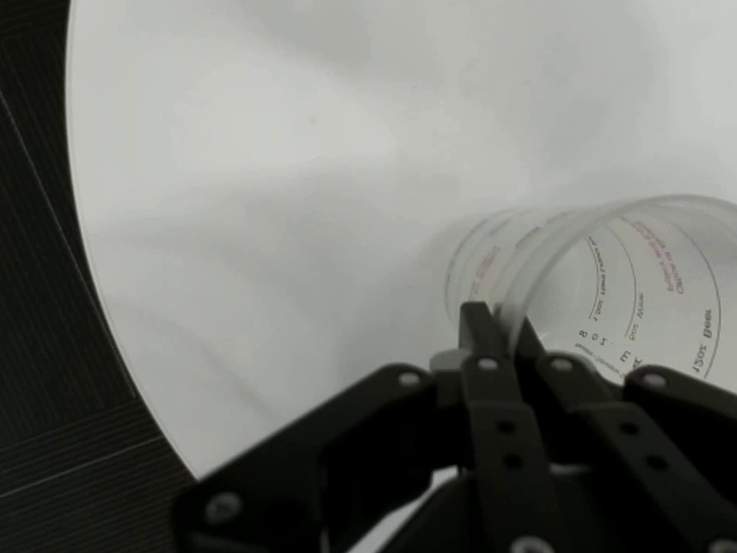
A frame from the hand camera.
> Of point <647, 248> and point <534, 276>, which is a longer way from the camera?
Point <647, 248>
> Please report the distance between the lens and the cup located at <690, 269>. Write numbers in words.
Twenty centimetres
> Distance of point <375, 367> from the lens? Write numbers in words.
Twenty-eight centimetres
